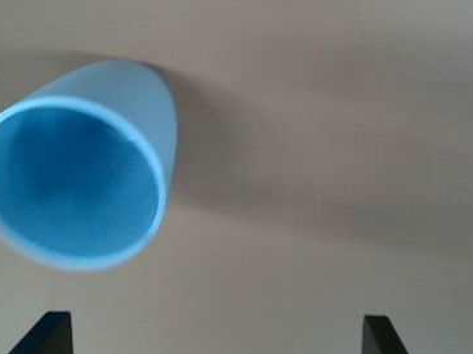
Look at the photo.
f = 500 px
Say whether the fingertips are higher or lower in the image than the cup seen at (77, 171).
Lower.
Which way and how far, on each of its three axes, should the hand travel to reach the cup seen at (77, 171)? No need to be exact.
8 cm to the left, 3 cm up and 11 cm forward.
